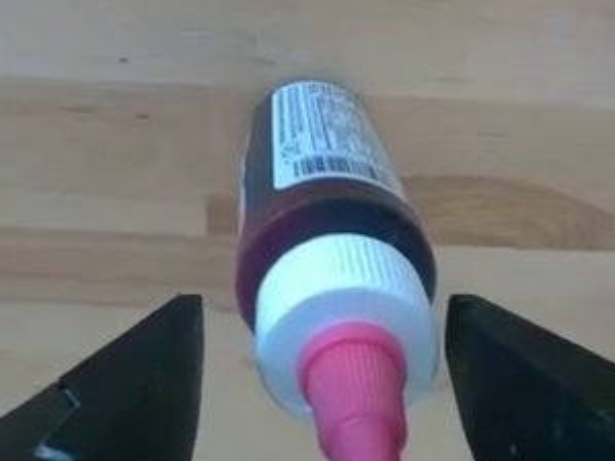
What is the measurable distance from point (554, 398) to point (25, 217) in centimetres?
16.0

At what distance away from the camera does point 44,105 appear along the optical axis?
0.577ft

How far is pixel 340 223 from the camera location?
10.9 centimetres

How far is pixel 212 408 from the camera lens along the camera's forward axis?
0.740 feet

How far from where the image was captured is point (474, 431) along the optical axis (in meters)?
0.096

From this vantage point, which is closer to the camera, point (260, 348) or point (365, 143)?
point (260, 348)

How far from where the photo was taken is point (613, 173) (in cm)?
19.5

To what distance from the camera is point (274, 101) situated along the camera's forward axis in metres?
0.165

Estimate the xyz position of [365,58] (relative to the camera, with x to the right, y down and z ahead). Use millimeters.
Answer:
(15, -45, 176)

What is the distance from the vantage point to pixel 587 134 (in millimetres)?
189

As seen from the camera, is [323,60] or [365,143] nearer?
[365,143]

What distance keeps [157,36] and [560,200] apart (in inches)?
4.83

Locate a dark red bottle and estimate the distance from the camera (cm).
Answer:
[311,178], 11.9 cm

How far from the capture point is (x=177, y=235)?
0.196 metres

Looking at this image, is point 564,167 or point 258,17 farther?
point 564,167

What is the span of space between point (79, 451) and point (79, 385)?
0.015 m

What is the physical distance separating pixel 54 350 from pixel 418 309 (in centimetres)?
15.2

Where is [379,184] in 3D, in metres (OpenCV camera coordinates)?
(0.013, -0.008, 0.123)
